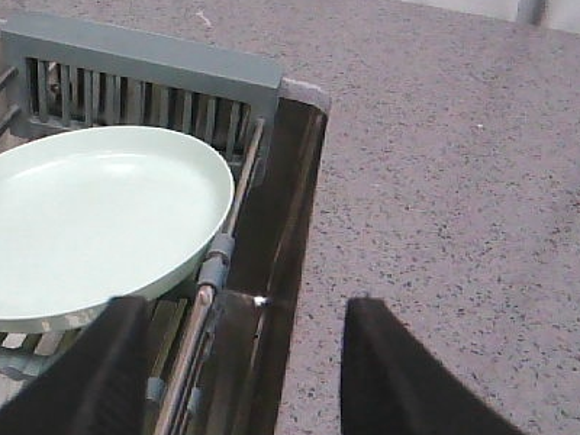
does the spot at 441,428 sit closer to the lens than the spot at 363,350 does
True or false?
true

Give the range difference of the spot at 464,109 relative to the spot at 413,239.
Estimated 114mm.

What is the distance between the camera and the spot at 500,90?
Looks like 518mm.

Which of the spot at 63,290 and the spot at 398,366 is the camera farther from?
I'd go with the spot at 63,290.

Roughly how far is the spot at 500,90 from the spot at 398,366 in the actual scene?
~457mm

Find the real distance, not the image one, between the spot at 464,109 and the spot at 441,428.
Roughly 429mm in a straight line.

